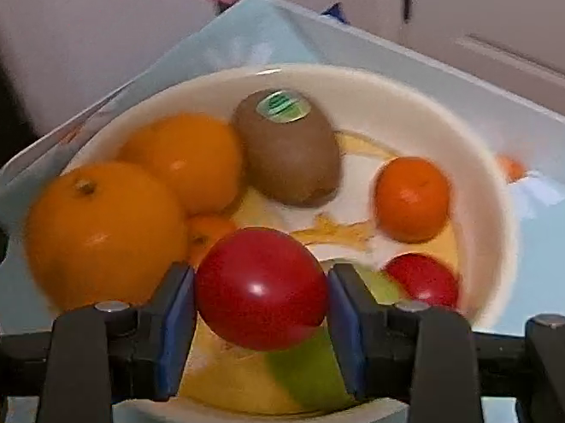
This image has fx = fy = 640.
Question: The bowl is how far from the camera? In cm, please. Roughly is fine.
Answer: 32

Question: Not the length, the width: how wide is the large apple @ column 259, row 286? In cm, please. Roughly is fine.
Answer: 3

Question: From the bowl @ column 383, row 120, how far is the green apple @ column 307, row 367? In cm, please. Roughly is fine.
Answer: 15

Question: Pick the farther one: the large apple @ column 259, row 286 or the kiwi @ column 292, row 155.
Answer: kiwi

